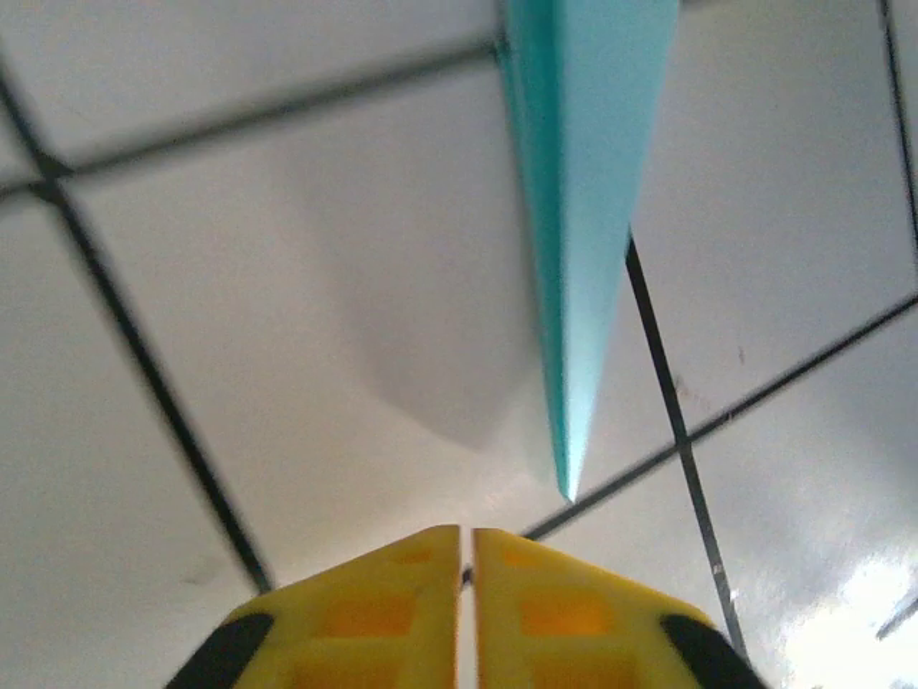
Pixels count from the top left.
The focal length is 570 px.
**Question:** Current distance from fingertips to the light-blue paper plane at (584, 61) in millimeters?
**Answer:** 101

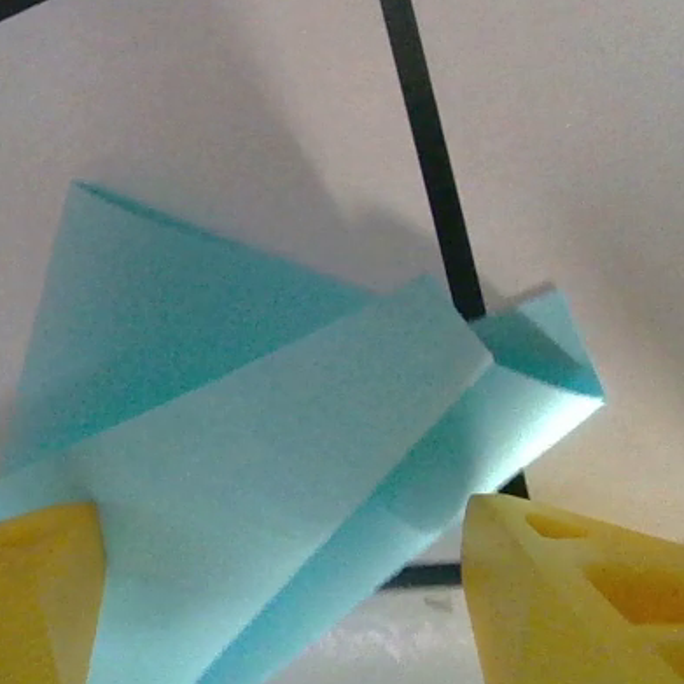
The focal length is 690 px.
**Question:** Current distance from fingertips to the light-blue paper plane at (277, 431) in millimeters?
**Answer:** 15

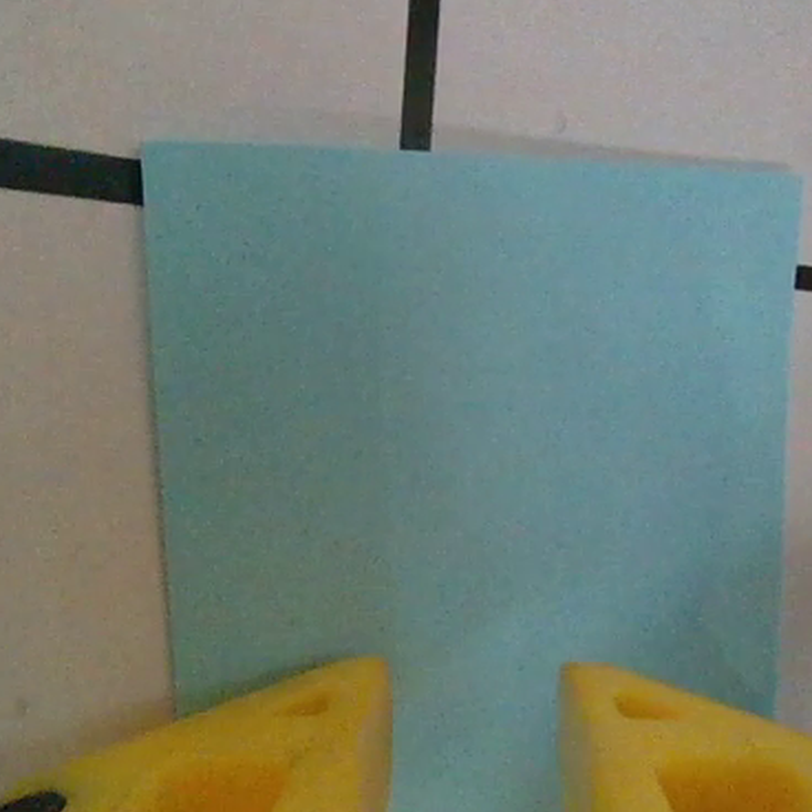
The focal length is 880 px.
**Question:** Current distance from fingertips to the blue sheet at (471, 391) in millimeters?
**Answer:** 34

